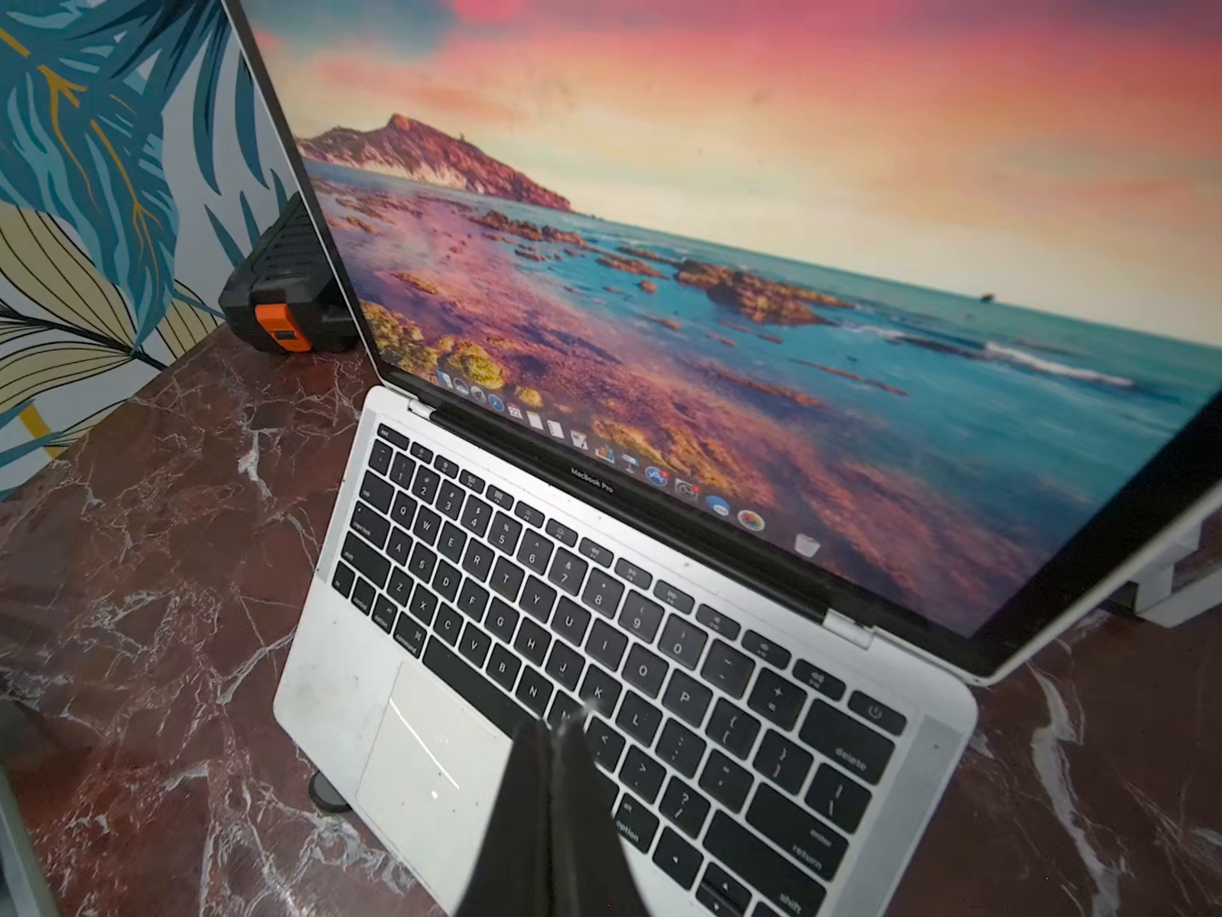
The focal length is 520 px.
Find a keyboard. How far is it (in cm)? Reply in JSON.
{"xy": [739, 746], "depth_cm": 20.0}
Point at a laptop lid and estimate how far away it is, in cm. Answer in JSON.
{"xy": [831, 278], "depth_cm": 12.3}
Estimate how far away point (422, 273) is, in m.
0.22
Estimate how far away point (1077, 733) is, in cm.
25.8
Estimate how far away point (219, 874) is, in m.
0.30
